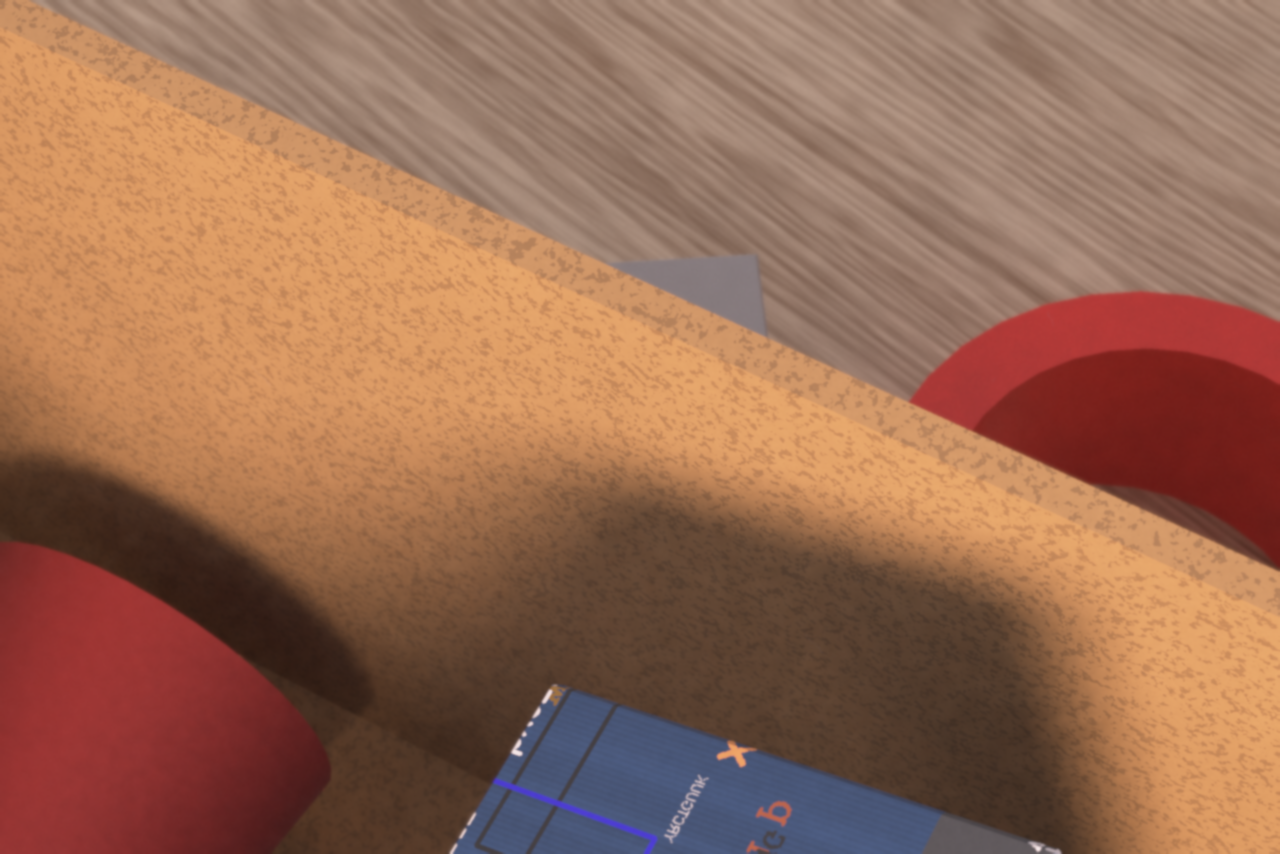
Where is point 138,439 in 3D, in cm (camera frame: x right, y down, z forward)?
(-7.8, 0.2, 39.3)

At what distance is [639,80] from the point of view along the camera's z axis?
1.711 ft

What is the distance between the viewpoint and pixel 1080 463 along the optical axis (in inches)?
18.41

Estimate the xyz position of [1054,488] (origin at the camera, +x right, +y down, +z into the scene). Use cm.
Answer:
(4.6, 0.7, 28.0)

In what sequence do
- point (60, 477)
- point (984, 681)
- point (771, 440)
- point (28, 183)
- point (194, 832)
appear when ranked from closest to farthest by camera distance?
point (771, 440), point (984, 681), point (28, 183), point (194, 832), point (60, 477)

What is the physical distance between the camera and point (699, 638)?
34.9cm

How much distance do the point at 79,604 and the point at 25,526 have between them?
0.250 feet

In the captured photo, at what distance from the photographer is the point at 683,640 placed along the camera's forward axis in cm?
35.2

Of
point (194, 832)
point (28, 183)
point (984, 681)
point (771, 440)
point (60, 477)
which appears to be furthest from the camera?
point (60, 477)

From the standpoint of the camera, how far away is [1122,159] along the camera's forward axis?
0.514 meters

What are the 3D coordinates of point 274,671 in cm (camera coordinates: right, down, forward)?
(-6.5, 4.3, 44.8)

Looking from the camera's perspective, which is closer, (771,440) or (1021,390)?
(771,440)

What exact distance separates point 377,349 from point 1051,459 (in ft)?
0.574

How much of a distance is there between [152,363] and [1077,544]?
0.489ft

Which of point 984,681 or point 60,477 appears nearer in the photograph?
point 984,681

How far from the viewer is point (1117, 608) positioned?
11.32 inches

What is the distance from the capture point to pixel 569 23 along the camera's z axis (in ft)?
1.735

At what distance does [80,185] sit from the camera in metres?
0.333

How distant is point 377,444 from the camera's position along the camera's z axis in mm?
351

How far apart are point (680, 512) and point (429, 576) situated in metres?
0.069

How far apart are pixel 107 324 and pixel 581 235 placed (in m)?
0.154

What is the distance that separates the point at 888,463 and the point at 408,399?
0.076m
